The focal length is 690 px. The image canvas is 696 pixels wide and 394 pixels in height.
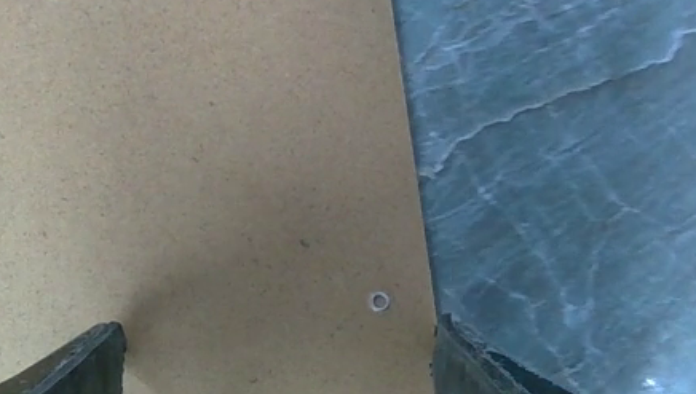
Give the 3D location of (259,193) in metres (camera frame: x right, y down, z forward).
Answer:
(-0.021, -0.001, 0.159)

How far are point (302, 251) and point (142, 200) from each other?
0.040 m

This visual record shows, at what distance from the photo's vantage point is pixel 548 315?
0.150 metres

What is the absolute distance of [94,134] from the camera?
0.162 meters

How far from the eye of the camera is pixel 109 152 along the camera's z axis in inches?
6.38

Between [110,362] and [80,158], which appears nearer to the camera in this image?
[110,362]

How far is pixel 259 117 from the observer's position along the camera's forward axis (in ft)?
0.523

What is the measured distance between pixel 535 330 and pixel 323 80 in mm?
72

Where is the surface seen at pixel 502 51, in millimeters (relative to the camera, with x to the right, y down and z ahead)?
(32, -30, 152)

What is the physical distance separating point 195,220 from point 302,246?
0.026 meters

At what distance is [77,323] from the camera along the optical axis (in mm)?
163

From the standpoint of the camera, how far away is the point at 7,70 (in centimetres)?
16.4

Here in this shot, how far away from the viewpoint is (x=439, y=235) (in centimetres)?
15.6

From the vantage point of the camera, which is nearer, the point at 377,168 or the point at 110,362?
the point at 110,362

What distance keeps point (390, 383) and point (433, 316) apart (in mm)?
18

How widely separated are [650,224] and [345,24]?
0.251 ft

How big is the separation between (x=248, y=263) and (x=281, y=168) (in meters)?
0.024

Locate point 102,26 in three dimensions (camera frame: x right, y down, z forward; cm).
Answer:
(-5.8, -4.0, 16.3)

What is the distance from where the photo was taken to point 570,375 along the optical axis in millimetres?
149

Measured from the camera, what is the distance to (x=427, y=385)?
0.510ft
